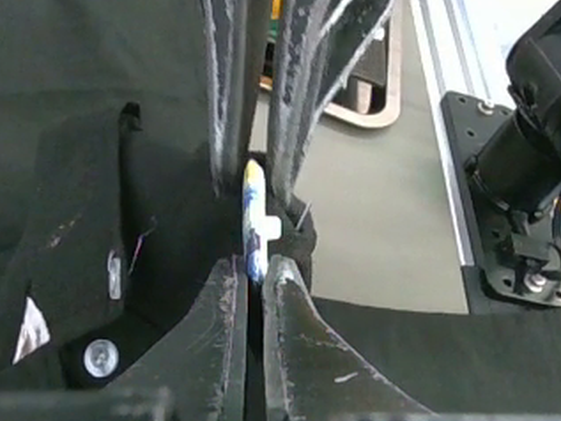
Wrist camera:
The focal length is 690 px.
From where this photo was taken, how far away is the surface at [399, 299], in inches? Digits only. Answer: 16.9
What's the depth of the surface at [510, 221] in this frame, in inches? Digits only. Answer: 19.5
How far into the scene is the surface at [340, 313], counting from the camera, in inches? Digits only. Answer: 15.9
